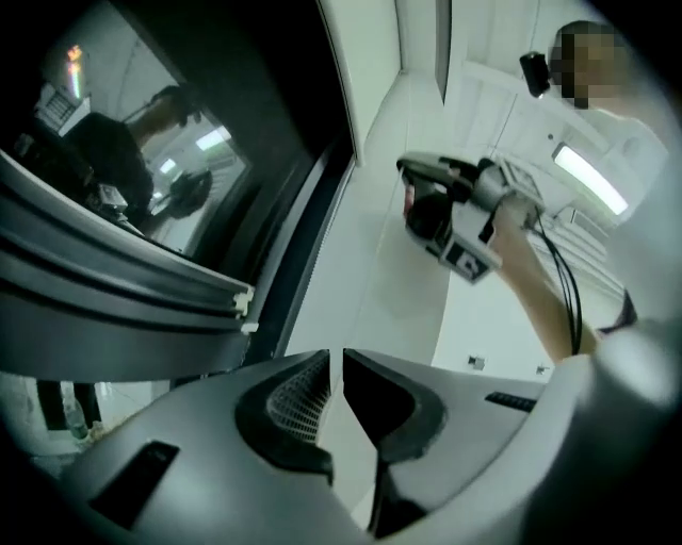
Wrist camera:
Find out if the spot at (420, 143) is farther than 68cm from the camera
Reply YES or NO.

NO

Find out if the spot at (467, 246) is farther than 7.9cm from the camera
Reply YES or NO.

YES

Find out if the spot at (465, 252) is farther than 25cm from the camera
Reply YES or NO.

NO

